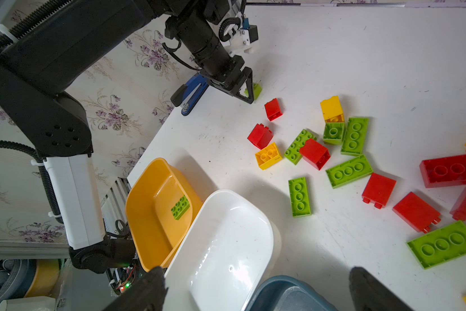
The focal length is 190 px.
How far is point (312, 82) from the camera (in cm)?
41.4
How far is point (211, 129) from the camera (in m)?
0.53
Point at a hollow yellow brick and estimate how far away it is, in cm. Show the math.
Pixel: (267, 157)
Edges: (257, 163), (278, 150)
Size in the image = √((278 - 257)² + (163 - 150)²) = 25 px
Actual size ≈ 4.9 cm
Distance from the camera = focal length × actual size / size in the image = 190 × 4.9 / 25 = 37.2 cm
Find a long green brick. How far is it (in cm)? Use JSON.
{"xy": [452, 241], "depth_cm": 22.4}
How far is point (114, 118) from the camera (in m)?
0.62
